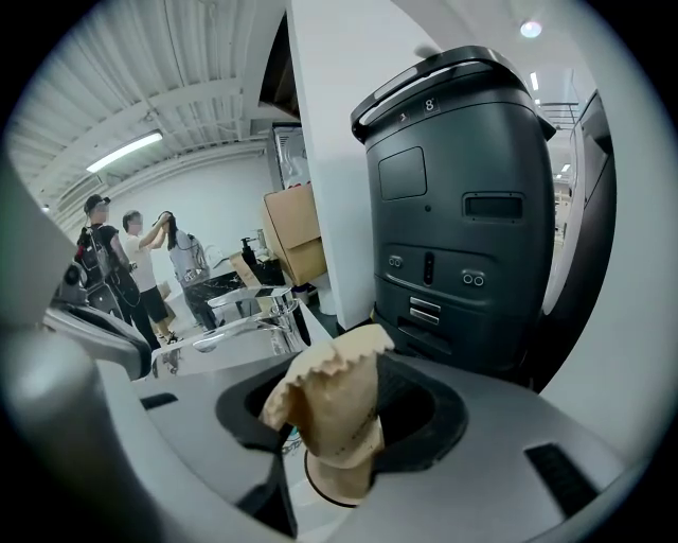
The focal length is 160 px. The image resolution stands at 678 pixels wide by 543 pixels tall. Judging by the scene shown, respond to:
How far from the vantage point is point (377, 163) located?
0.427m

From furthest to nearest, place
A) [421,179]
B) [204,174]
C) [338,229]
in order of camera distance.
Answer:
[204,174] > [338,229] > [421,179]

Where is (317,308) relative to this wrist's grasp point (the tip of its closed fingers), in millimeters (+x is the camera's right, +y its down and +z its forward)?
(-197, 251, 1233)

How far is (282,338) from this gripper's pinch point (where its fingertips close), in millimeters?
116

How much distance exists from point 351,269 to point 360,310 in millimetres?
249

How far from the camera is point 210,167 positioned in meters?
2.143

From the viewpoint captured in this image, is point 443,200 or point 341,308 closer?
point 443,200

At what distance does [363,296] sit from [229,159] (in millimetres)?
3449

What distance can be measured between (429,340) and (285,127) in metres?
1.895

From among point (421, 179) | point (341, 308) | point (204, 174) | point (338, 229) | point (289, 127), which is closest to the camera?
point (421, 179)

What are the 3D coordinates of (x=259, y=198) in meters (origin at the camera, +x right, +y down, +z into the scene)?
(-1.583, -1.420, 2.729)

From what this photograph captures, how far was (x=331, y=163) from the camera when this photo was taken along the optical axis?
1.966 feet

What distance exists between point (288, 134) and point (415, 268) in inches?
64.30

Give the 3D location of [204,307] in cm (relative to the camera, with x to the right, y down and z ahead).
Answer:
(-67.4, 17.1, 64.2)

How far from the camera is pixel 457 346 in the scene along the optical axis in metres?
0.374

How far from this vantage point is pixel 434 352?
44.4cm

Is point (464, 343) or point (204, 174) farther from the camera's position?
point (204, 174)

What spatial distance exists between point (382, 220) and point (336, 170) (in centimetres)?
33.8

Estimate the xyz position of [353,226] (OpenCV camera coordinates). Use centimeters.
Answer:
(5.6, -21.4, 72.3)

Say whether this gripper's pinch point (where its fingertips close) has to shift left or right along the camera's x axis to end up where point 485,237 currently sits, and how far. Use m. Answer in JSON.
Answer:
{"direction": "right", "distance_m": 0.305}

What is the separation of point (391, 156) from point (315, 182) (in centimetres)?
36.6

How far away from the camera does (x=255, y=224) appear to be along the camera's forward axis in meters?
2.810

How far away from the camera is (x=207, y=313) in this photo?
653 millimetres

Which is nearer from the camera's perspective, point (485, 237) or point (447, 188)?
point (485, 237)

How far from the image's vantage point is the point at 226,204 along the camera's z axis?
2.470 metres

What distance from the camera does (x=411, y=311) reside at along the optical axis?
48.2 cm

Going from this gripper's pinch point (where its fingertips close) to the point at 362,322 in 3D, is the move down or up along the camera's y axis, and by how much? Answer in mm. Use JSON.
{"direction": "down", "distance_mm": 241}
